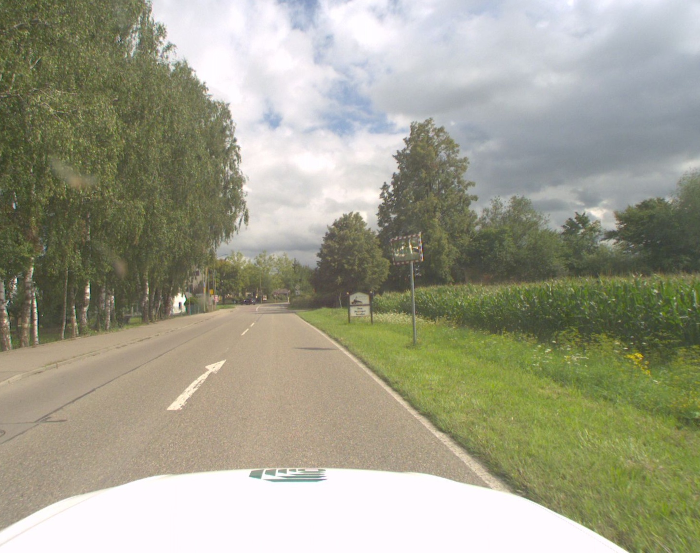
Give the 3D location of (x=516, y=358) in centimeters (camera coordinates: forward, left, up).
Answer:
(1078, -351, -177)

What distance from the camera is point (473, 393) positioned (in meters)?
6.75

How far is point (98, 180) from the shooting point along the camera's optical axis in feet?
36.1

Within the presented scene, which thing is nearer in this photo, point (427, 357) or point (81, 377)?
point (81, 377)

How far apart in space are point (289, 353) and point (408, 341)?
3601 mm

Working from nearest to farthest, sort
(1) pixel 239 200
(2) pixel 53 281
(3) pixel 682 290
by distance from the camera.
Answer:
(3) pixel 682 290
(2) pixel 53 281
(1) pixel 239 200

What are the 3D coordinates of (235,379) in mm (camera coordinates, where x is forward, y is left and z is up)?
(8164, 2108, -1829)

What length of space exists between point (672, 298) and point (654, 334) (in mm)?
1009

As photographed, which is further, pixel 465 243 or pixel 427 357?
pixel 465 243

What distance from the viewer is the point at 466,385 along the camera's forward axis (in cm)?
744

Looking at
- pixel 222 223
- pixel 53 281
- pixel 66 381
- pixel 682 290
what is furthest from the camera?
pixel 222 223

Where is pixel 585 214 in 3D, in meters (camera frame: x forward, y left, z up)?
(67.70, -30.41, 8.05)

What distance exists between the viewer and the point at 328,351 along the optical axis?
39.9ft

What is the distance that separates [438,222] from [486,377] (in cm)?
4686

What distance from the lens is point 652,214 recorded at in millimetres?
60967

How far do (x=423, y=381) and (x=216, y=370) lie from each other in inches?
162

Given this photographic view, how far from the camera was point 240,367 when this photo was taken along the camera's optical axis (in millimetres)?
9495

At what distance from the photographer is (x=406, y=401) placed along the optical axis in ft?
21.5

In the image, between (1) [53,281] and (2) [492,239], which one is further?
(2) [492,239]

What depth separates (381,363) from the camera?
967cm

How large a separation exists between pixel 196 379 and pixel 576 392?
6069mm

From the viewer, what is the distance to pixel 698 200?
54.0 meters

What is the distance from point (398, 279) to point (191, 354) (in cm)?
5232
